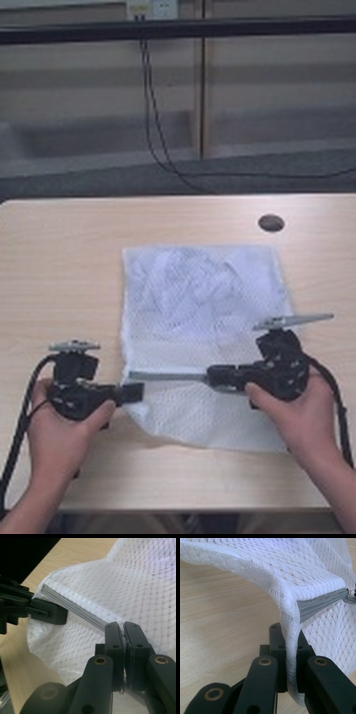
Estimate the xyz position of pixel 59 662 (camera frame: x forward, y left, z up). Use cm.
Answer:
(17.2, 2.9, -3.9)

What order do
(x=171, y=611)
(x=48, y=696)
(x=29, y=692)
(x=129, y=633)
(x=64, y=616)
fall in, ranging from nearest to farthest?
(x=48, y=696), (x=129, y=633), (x=171, y=611), (x=64, y=616), (x=29, y=692)

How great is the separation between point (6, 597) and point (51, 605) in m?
0.043

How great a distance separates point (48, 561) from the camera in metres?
0.422

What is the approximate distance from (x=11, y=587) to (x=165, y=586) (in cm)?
17.3

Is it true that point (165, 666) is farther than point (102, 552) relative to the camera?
No

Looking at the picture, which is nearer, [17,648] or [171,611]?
[171,611]

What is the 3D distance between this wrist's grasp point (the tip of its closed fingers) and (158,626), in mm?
41

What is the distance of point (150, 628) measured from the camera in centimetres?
12.4

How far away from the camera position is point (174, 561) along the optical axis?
6.28 inches

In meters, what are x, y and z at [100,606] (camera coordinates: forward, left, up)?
(0.136, -0.011, 0.017)

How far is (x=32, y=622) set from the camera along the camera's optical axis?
18.2 cm

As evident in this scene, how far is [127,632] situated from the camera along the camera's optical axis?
8.8 cm

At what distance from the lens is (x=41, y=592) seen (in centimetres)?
17.1

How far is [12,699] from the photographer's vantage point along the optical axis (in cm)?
24.5

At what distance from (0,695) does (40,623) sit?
154.0cm

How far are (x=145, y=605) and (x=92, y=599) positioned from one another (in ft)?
0.168

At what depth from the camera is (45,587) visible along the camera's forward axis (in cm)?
17.1

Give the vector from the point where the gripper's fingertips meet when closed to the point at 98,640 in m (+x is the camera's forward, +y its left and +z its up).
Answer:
(0.038, 0.012, -0.008)

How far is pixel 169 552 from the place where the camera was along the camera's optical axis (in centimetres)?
16.3

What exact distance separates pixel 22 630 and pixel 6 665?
68 millimetres

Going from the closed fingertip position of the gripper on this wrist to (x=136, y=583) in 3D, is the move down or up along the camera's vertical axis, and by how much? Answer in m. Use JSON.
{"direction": "up", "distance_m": 0.053}

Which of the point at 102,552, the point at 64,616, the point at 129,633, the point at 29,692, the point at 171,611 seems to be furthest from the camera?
the point at 102,552

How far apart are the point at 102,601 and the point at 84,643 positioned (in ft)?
0.150

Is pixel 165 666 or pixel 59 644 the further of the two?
pixel 59 644

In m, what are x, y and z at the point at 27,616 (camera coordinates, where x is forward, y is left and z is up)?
(0.177, 0.063, 0.010)

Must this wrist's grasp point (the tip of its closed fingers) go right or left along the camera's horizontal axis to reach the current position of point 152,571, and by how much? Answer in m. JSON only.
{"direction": "right", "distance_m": 0.052}
